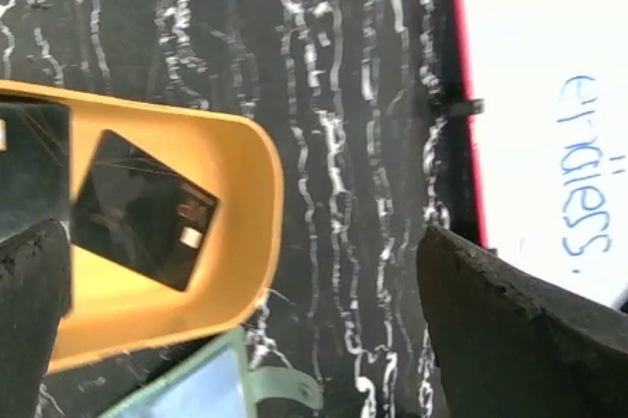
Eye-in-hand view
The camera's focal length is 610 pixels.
Measured from the fingertips, the black credit card located at <142, 210> is 15.4 centimetres away.
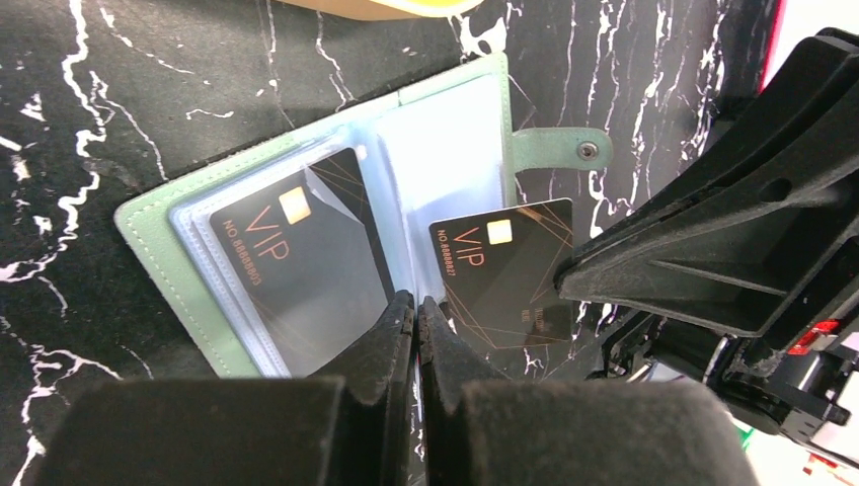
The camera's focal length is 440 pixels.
Measured from the fingertips, the black credit card located at <502, 248> is 4.4 centimetres away.
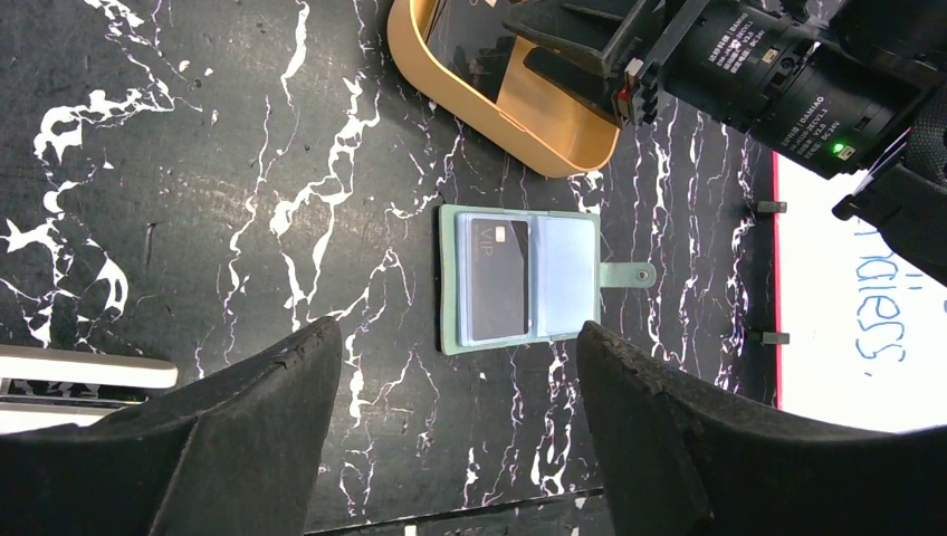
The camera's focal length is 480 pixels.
Measured from the fingertips, the black credit card located at <498, 235> is 21.0 centimetres away.
